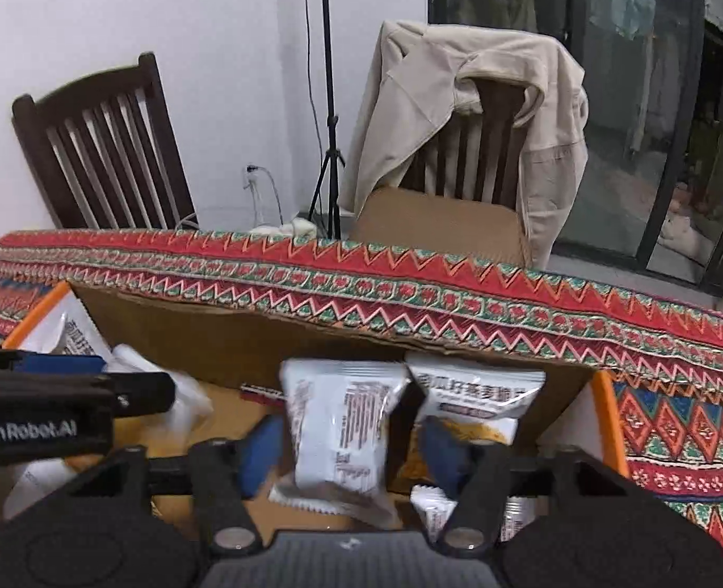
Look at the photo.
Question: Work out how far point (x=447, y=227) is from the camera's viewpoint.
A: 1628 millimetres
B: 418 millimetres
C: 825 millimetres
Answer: C

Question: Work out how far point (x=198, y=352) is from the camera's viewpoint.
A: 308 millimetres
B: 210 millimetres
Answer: B

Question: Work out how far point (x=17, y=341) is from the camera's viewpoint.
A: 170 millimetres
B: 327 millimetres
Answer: A

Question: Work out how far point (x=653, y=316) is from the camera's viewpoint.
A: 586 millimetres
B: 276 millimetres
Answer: B

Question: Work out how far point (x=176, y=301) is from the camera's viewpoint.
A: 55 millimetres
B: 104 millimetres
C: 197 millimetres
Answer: C

